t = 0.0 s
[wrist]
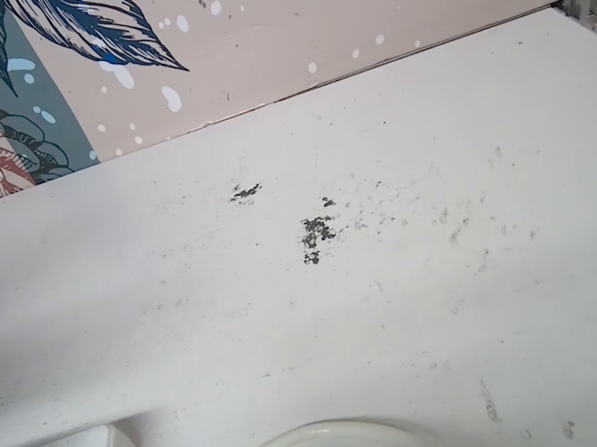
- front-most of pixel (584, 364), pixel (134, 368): pixel (584, 364)
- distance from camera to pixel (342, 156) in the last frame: 40.0 cm
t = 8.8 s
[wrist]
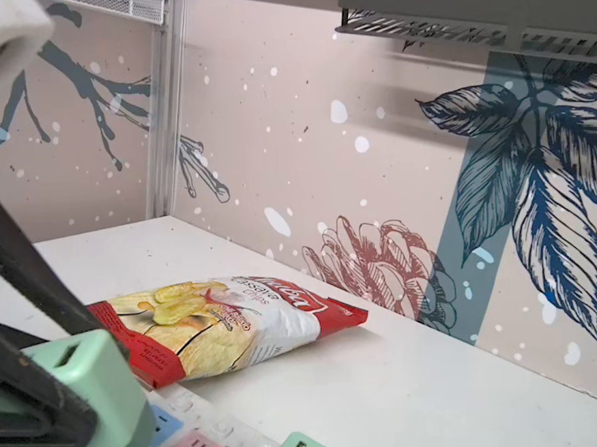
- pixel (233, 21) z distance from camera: 80.9 cm
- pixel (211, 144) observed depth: 87.3 cm
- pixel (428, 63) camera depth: 65.3 cm
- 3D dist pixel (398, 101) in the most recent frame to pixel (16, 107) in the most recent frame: 56.1 cm
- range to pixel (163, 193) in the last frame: 93.1 cm
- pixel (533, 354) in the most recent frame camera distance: 61.5 cm
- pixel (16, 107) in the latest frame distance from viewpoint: 68.8 cm
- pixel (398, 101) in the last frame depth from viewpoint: 68.0 cm
